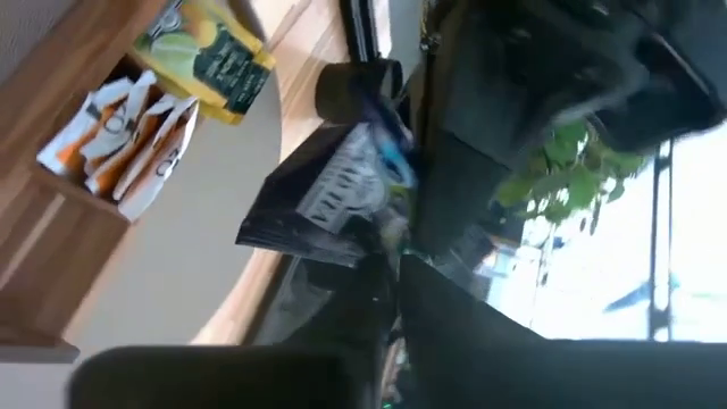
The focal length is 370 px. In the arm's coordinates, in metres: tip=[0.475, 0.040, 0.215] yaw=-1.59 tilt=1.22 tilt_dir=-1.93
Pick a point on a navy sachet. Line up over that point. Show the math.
Navy sachet: pixel (331, 198)
Where the gripper would land: (349, 255)
Error right in the image: about 0.005 m (as if seen from straight overhead; perspective puts the point's pixel left of the landing spot)
Error up in the image: about 0.017 m
Image right, in the arm's axes = (cos(yaw), sin(yaw)) = (cos(-1.59), sin(-1.59)) = (-0.019, -1.000)
Image up, in the arm's axes = (-sin(yaw), cos(yaw)) = (1.000, -0.019)
Move = error right * image right + error up * image up = 0.005 * (-0.019, -1.000) + 0.017 * (1.000, -0.019) = (0.017, -0.005) m
Goal = tip + move = (0.475, 0.040) + (0.017, -0.005) = (0.492, 0.035) m
Length of the move = sqrt(0.017^2 + (-0.005)^2) = 0.018 m
Already lined up (within 0.02 m)? 0.018 < 0.02, so yes
